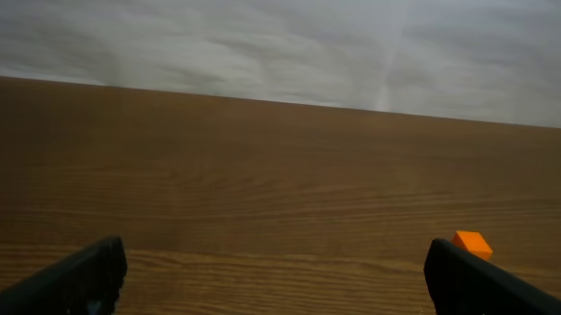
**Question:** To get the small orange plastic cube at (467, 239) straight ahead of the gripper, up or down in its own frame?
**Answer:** Move the gripper down.

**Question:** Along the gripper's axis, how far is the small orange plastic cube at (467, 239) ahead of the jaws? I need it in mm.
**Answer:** Estimated 178 mm.

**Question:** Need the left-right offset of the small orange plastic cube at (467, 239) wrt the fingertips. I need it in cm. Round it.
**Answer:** Close to 20 cm right.

